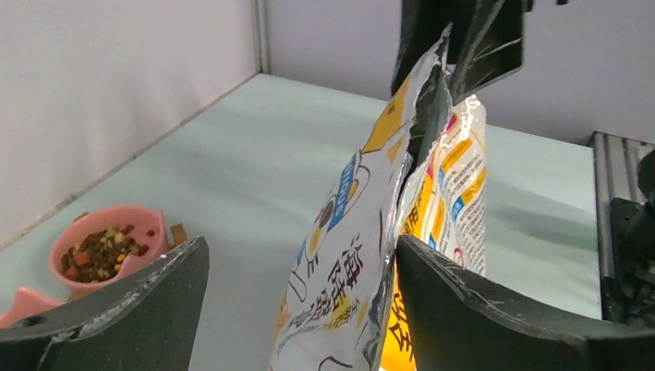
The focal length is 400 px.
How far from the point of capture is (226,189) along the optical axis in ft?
2.015

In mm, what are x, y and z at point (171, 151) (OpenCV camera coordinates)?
(-279, -61, 694)

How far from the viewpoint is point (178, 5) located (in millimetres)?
698

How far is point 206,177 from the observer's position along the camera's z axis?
63.9 centimetres

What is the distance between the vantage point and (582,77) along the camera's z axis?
2.400 feet

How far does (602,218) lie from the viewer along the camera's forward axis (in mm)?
584

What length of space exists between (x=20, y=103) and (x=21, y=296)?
0.898 feet

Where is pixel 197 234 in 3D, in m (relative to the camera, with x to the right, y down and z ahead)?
(-0.180, 0.067, 0.536)

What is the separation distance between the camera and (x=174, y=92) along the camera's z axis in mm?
743

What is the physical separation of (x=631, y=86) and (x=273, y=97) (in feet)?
2.156

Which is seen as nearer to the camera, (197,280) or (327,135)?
(197,280)

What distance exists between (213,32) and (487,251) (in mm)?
651

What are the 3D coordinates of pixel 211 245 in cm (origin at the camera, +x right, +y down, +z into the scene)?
(-15.7, 8.0, 52.3)

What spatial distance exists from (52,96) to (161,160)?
0.188 metres

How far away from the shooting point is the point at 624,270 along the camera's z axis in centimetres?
50.1

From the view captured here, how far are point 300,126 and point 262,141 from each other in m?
0.087

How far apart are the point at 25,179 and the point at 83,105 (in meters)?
0.134

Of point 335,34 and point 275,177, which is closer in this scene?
point 275,177

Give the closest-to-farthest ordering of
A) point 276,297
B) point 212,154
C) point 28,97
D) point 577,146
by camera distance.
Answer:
point 276,297 < point 28,97 < point 212,154 < point 577,146

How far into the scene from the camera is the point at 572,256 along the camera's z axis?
530mm

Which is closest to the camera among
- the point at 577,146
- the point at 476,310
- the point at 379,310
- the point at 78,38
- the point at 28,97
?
the point at 476,310

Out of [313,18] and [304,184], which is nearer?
[304,184]

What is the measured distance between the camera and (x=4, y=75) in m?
0.473
